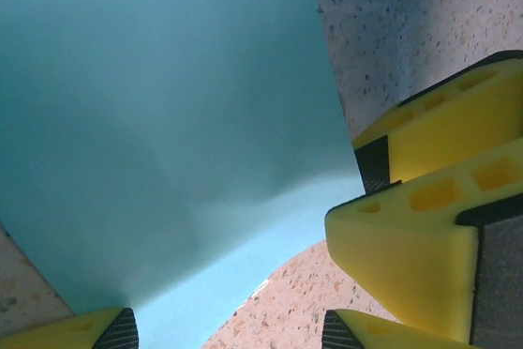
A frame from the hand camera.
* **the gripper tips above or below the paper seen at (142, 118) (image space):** Below.
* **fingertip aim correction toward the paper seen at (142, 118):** 2.0 cm left; 5.0 cm up.
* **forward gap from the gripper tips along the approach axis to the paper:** 1.4 cm.
